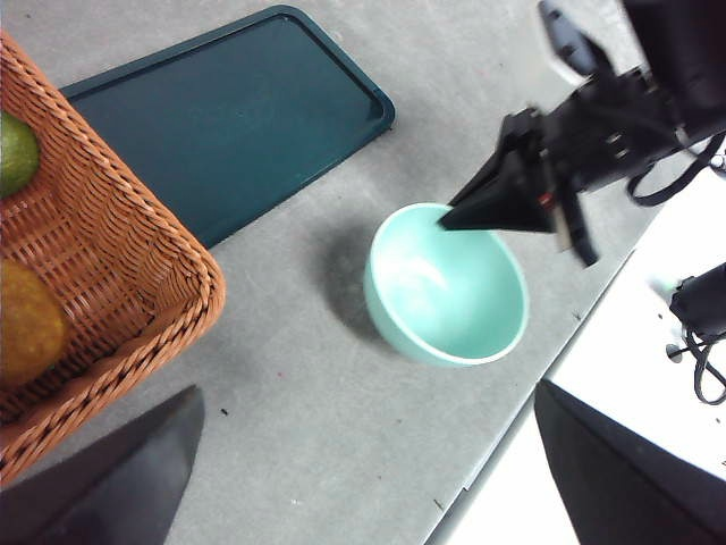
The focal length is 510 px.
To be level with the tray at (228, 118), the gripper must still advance 34.3 cm.
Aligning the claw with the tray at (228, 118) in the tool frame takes 12.0 cm to the left and 4.1 cm up.
